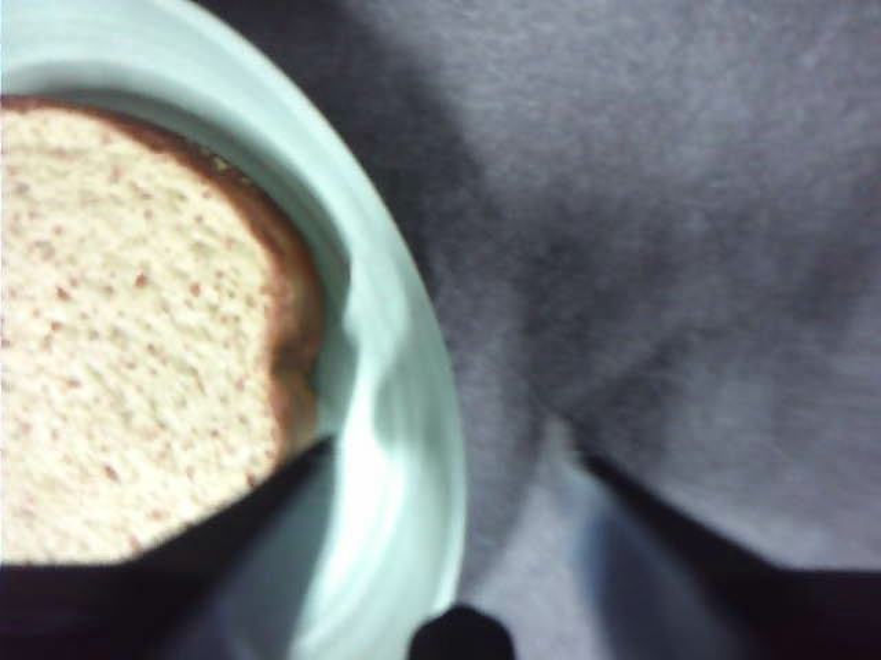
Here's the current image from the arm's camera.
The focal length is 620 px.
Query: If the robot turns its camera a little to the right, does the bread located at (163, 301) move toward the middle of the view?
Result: No
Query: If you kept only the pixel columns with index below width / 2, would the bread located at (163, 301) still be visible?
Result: Yes
